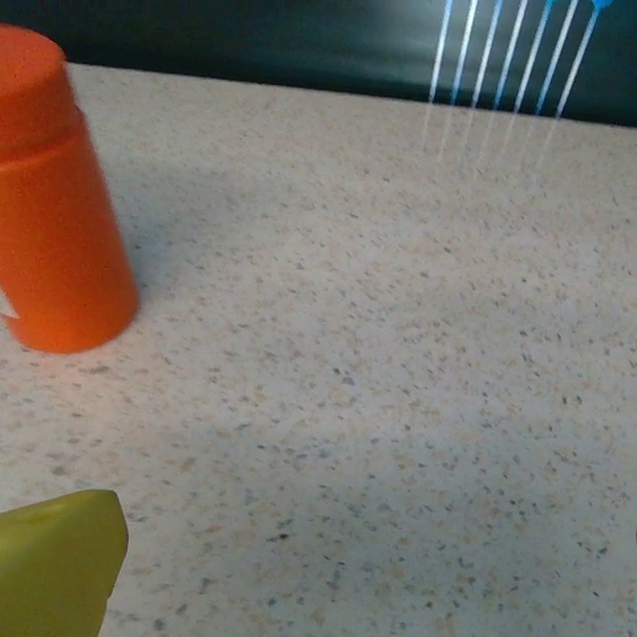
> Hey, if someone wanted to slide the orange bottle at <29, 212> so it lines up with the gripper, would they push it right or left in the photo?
right
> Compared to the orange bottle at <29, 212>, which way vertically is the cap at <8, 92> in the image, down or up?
up
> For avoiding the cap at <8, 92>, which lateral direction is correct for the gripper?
right
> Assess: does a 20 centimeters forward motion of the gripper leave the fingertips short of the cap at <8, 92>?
no
